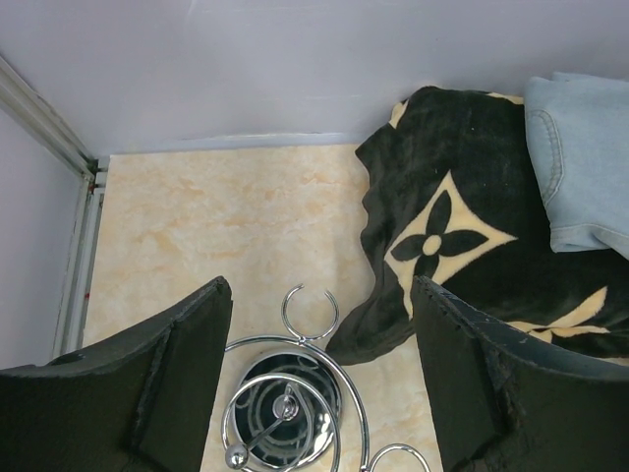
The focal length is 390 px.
how far the light blue cloth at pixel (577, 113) from gripper fingers
a) 407 mm
b) 217 mm
c) 763 mm
a
